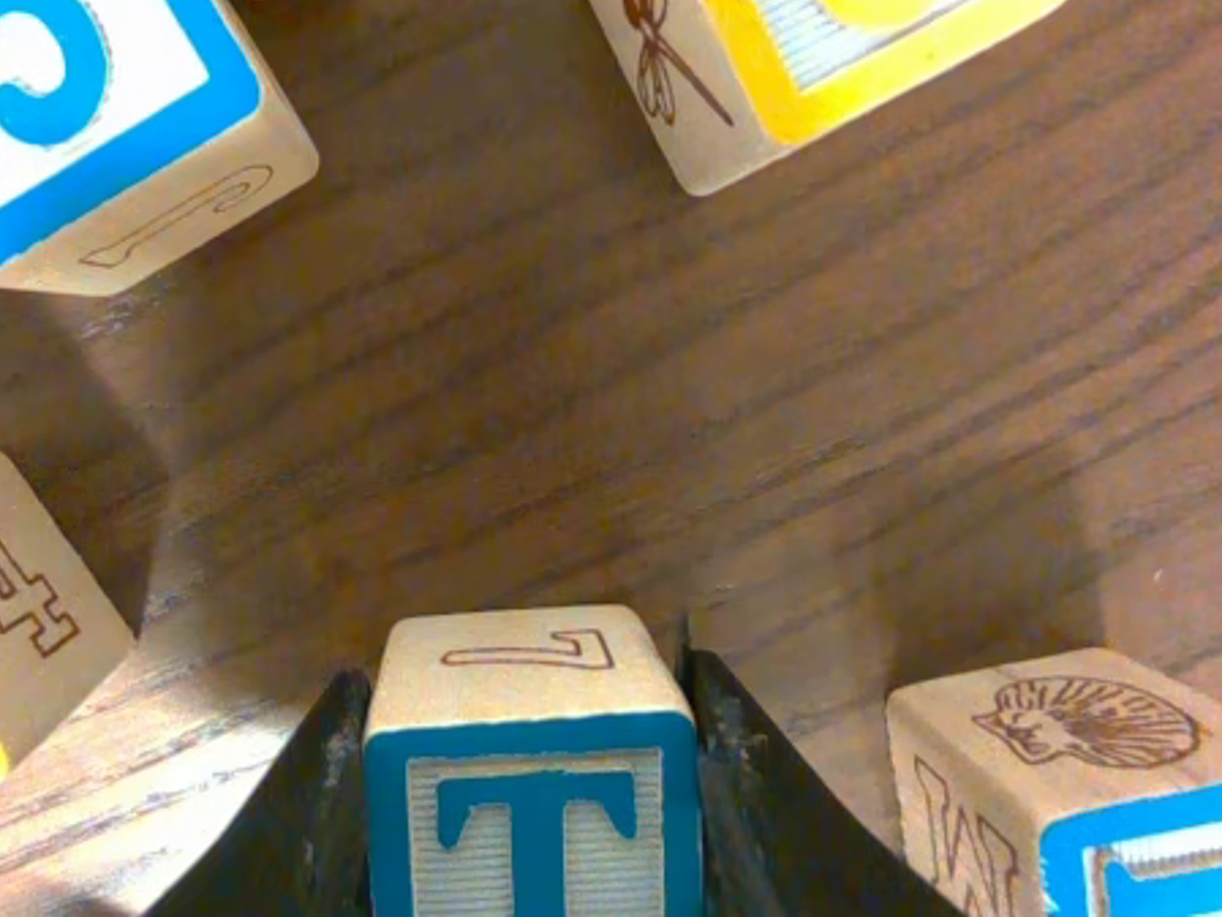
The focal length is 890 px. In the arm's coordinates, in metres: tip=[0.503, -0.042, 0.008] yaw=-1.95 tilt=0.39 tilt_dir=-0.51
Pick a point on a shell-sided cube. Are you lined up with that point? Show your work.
Shell-sided cube: pixel (1130, 782)
Spot straight below the gripper: (506, 747)
Error right in the image ~ 0.059 m
Error up in the image ~ 0.001 m
Image right, in the arm's axes = (cos(yaw), sin(yaw)) = (cos(-1.95), sin(-1.95)) = (-0.370, -0.929)
Image up, in the arm's axes = (-sin(yaw), cos(yaw)) = (0.929, -0.370)
Move = error right * image right + error up * image up = 0.059 * (-0.370, -0.929) + 0.001 * (0.929, -0.370) = (-0.021, -0.055) m
New position = tip + move = (0.503, -0.042) + (-0.021, -0.055) = (0.482, -0.097) m
Distance to move = sqrt((-0.021)**2 + (-0.055)**2) = 0.059 m
Lined up (within 0.02 m)? 0.059 >= 0.02, so no
